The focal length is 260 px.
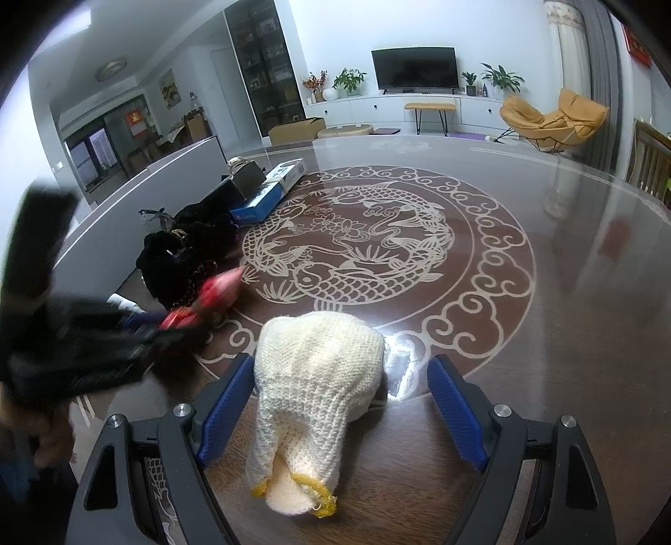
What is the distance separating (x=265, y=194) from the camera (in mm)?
284

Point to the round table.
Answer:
[566,294]

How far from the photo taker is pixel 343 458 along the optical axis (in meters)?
0.107

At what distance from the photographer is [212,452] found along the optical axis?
0.205ft

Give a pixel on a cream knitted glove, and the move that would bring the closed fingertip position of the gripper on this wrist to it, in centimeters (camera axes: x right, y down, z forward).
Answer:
(319, 398), offset (-0.9, 0.9, -3.0)

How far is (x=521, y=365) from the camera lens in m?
0.116

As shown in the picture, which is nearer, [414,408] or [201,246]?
[414,408]

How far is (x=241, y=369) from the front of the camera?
0.332ft

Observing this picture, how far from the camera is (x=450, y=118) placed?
6.421 feet

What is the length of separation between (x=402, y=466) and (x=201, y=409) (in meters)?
0.092

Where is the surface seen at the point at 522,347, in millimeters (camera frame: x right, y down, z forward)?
(109, 36, 123)

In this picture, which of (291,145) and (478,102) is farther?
(478,102)

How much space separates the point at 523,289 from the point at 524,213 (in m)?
0.116

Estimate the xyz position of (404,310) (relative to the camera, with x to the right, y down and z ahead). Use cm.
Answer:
(4.2, 1.5, 16.3)

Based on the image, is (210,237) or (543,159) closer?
(210,237)

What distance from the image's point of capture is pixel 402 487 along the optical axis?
0.091 metres

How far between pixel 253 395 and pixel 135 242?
1.013 feet

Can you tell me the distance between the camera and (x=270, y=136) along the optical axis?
2638 millimetres

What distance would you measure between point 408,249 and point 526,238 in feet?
0.377
